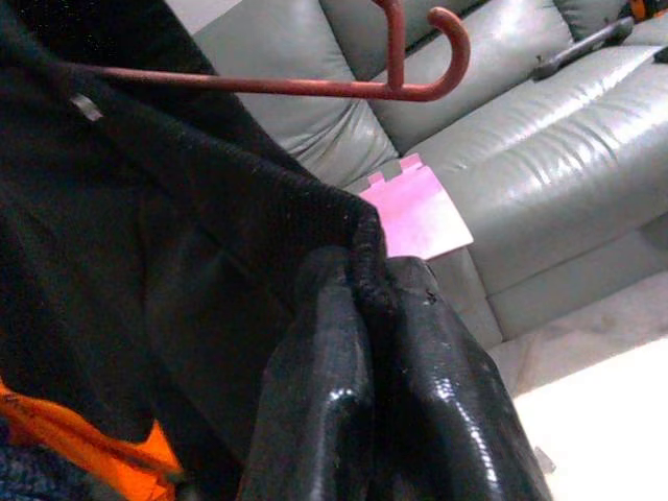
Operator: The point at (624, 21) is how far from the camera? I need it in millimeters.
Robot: 1008 millimeters
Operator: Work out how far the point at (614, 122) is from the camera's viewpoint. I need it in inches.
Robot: 29.0 inches
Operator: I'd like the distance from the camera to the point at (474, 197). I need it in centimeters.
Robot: 77.2 centimeters
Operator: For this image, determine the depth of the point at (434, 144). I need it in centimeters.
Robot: 108.4 centimeters
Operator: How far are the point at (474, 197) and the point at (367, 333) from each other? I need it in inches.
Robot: 29.7 inches
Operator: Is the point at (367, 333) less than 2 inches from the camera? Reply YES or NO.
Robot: NO
